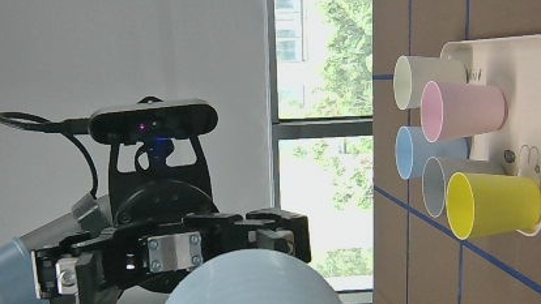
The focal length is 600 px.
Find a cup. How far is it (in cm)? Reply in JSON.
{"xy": [489, 204], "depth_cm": 64.9}
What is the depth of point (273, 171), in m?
2.472
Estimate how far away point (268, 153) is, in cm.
244.1
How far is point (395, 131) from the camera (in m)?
1.171
